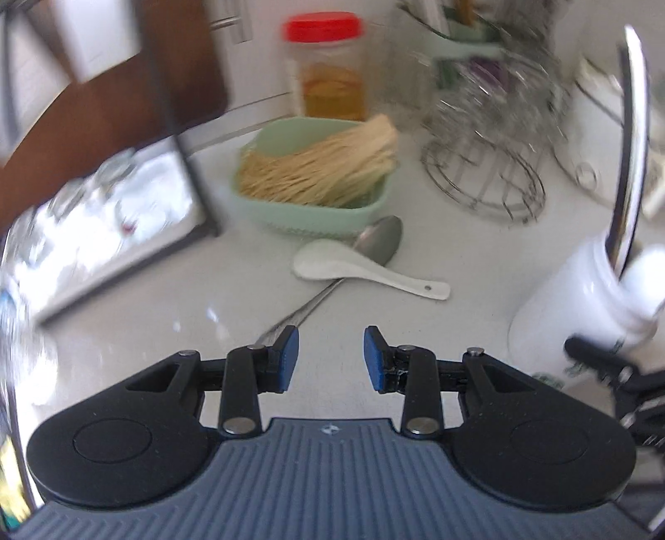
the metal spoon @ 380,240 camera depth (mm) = 270
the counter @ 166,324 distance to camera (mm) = 244
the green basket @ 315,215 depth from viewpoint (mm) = 240
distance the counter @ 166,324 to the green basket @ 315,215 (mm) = 161
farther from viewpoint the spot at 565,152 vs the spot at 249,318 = spot at 565,152
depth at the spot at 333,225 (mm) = 254
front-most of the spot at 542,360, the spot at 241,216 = spot at 542,360
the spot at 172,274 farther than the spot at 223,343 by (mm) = 38
